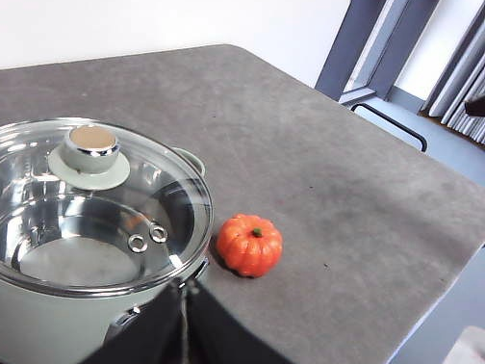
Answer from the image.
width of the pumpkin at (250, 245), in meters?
0.080 m
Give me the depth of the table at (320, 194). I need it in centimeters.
72.9 cm
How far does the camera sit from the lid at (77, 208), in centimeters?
49.7 cm
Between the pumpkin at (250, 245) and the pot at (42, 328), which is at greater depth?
the pumpkin
